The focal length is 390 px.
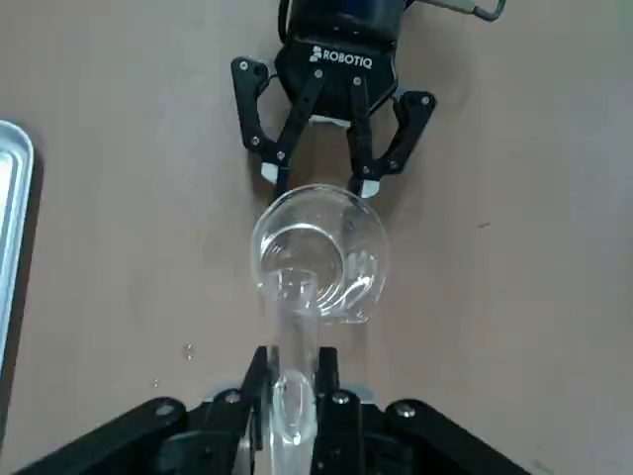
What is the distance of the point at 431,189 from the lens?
0.336m

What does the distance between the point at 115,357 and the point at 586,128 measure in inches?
18.30

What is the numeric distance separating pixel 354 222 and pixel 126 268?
0.580 feet

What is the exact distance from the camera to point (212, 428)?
0.297 ft

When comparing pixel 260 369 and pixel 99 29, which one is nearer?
pixel 260 369

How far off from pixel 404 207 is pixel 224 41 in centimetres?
21.0

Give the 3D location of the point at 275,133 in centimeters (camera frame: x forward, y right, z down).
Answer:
(32.1, -3.6, -9.2)

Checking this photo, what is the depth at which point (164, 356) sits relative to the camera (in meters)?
0.281

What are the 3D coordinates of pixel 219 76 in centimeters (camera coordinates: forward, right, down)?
(32.0, -8.3, -13.9)

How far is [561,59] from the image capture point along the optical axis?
1.253 ft

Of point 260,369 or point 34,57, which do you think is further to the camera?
point 34,57

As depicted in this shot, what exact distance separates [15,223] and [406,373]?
0.314 meters

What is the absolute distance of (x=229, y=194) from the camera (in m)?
0.307

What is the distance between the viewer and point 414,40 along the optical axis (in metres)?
0.357

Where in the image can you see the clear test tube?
(291, 331)

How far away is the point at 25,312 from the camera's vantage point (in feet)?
0.885

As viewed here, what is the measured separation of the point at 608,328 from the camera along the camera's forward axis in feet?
1.129

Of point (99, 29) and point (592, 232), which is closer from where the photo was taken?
point (99, 29)
